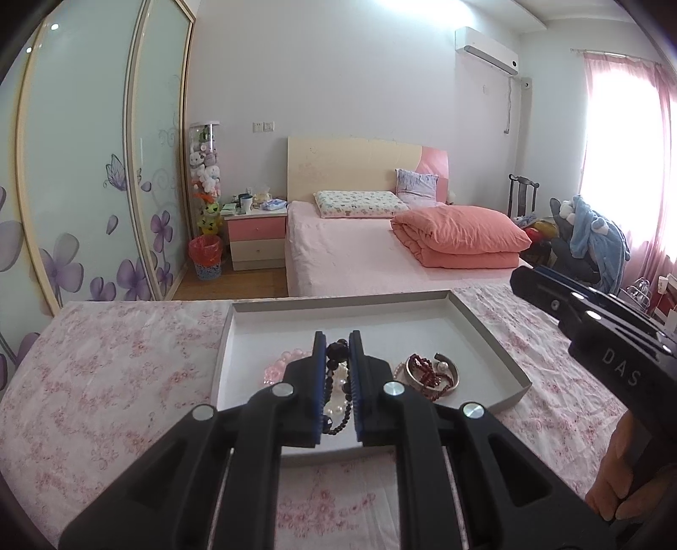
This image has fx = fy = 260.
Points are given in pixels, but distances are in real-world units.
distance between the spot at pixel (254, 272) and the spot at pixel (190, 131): 1.25 m
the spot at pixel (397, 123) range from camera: 1.97 m
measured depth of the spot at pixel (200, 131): 1.54 m
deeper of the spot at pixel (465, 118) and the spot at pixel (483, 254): the spot at pixel (465, 118)
